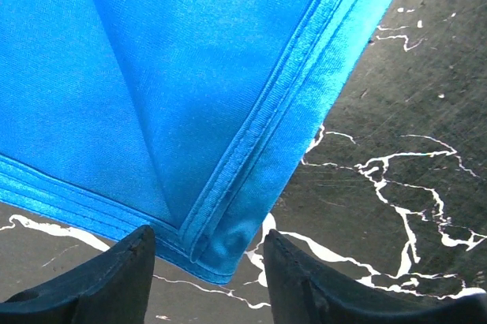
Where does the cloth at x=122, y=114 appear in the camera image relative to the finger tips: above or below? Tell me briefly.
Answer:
In the camera image, the cloth at x=122, y=114 is above the finger tips.
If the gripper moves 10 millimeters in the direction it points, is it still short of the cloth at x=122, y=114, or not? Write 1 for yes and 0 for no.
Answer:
1
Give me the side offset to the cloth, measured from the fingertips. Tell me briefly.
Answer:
Roughly 32 millimeters left for the cloth.
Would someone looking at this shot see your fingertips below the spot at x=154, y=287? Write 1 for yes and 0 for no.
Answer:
0.
